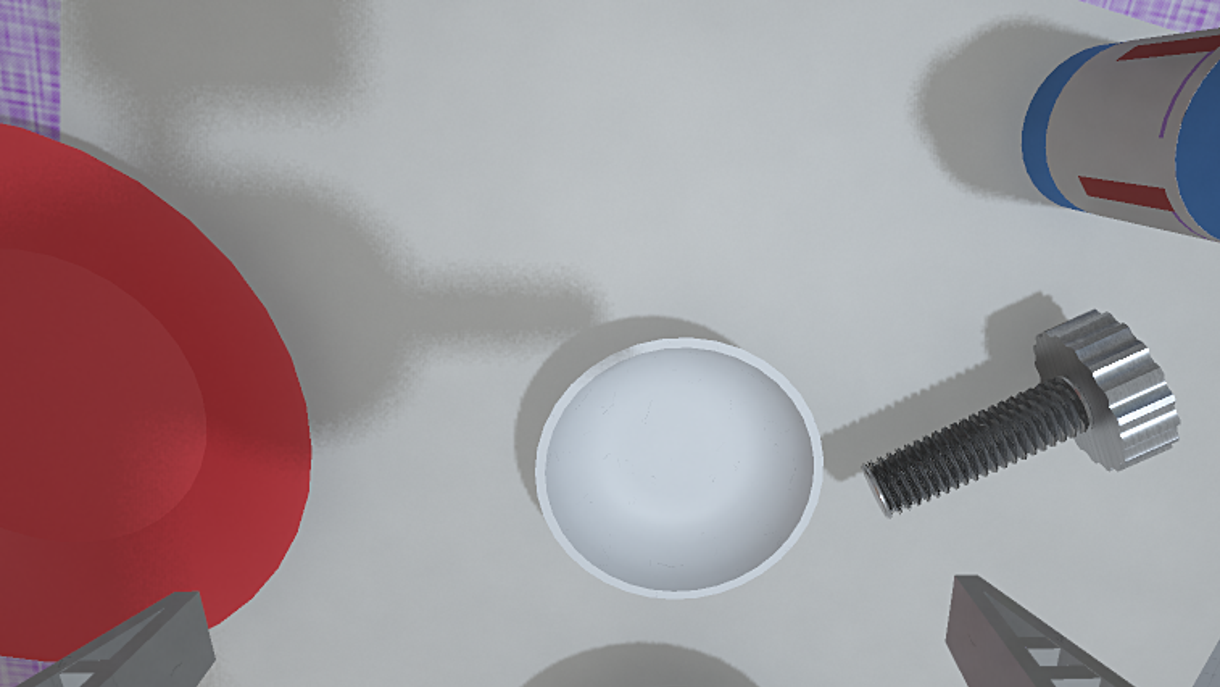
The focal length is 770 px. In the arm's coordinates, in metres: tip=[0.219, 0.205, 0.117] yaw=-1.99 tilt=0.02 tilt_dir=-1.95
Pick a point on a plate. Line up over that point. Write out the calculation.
Plate: pixel (131, 408)
Spot straight below the gripper: (610, 358)
Offset right in the picture ≈ -0.152 m
Offset up in the picture ≈ -0.021 m
Picture right, in the arm's axes = (cos(yaw), sin(yaw)) = (cos(-1.99), sin(-1.99)) = (-0.407, -0.913)
Picture up, in the arm's axes = (-sin(yaw), cos(yaw)) = (0.913, -0.407)
Move = offset right × picture right + offset up × picture up = -0.152 × (-0.407, -0.913) + (-0.021) × (0.913, -0.407) = (0.043, 0.147) m
New position = tip + move = (0.219, 0.205) + (0.043, 0.147) = (0.262, 0.352) m
Length of the move = √(0.043² + 0.147²) = 0.153 m
Lined up before the move (within 0.02 m)? 0.153 ≥ 0.02, so no
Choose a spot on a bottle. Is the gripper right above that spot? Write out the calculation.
Bottle: pixel (1214, 133)
Spot straight below the gripper: (610, 358)
Offset right in the picture ≈ 0.127 m
Offset up in the picture ≈ 0.064 m
Picture right, in the arm's axes = (cos(yaw), sin(yaw)) = (cos(-1.99), sin(-1.99)) = (-0.407, -0.913)
Picture up, in the arm's axes = (-sin(yaw), cos(yaw)) = (0.913, -0.407)
Move = offset right × picture right + offset up × picture up = 0.127 × (-0.407, -0.913) + 0.064 × (0.913, -0.407) = (0.007, -0.142) m
New position = tip + move = (0.219, 0.205) + (0.007, -0.142) = (0.226, 0.063) m
Length of the move = √(0.007² + (-0.142)²) = 0.142 m
Lined up (within 0.02 m)? 0.142 ≥ 0.02, so no
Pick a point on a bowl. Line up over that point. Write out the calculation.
Bowl: pixel (679, 468)
Spot straight below the gripper: (610, 358)
Offset right in the picture ≈ 0.021 m
Offset up in the picture ≈ -0.045 m
Picture right, in the arm's axes = (cos(yaw), sin(yaw)) = (cos(-1.99), sin(-1.99)) = (-0.407, -0.913)
Picture up, in the arm's axes = (-sin(yaw), cos(yaw)) = (0.913, -0.407)
Move = offset right × picture right + offset up × picture up = 0.021 × (-0.407, -0.913) + (-0.045) × (0.913, -0.407) = (-0.050, -0.001) m
New position = tip + move = (0.219, 0.205) + (-0.050, -0.001) = (0.169, 0.204) m
Length of the move = √((-0.050)² + (-0.001)²) = 0.050 m
Lined up before the move (within 0.02 m)? 0.050 ≥ 0.02, so no
